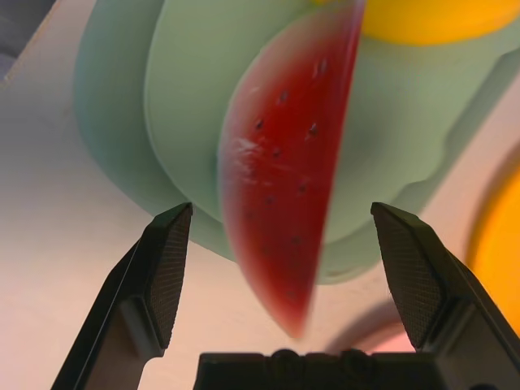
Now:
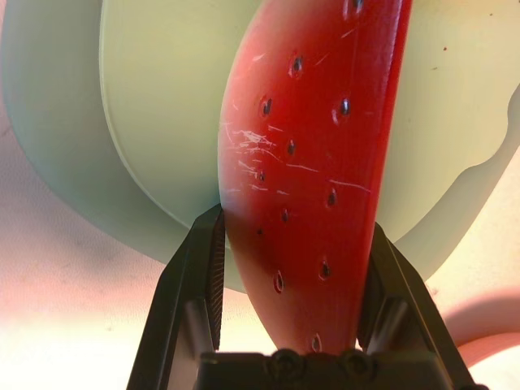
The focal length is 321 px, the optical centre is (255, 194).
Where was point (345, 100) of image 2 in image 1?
[314, 125]
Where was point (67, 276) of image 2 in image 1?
[85, 233]
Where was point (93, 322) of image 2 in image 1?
[100, 273]
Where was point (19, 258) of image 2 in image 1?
[49, 214]
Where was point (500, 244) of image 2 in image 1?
hidden
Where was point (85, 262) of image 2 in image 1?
[101, 223]
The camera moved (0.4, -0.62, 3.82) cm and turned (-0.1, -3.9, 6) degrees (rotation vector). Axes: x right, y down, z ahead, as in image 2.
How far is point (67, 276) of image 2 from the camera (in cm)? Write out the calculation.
Match in image 1: (85, 233)
Lens distortion: small
Without the rotation = (85, 233) rotated by (0.1, 3.9, -6) degrees = (117, 247)
Shift in x = 117 - 67 = 50 px
Pixels from centre = 117 - 255 = -138 px
Depth = (focal length * move right - pixels from centre * move ahead) / shift = (321 * 0.4 - (-138) * 3.82) / 50 = (128.4 - (-527.16)) / 50 = 655.56 / 50 = 13.1 cm
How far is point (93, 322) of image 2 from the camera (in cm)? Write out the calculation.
Match in image 1: (100, 273)
Lens distortion: small
Without the rotation = (100, 273) rotated by (0.1, 3.9, -6) degrees = (135, 284)
Shift in x = 135 - 93 = 42 px
Pixels from centre = 135 - 255 = -120 px
Depth = (focal length * move right - pixels from centre * move ahead) / shift = (321 * 0.4 - (-120) * 3.82) / 42 = (128.4 - (-458.4)) / 42 = 586.8 / 42 = 14.0 cm
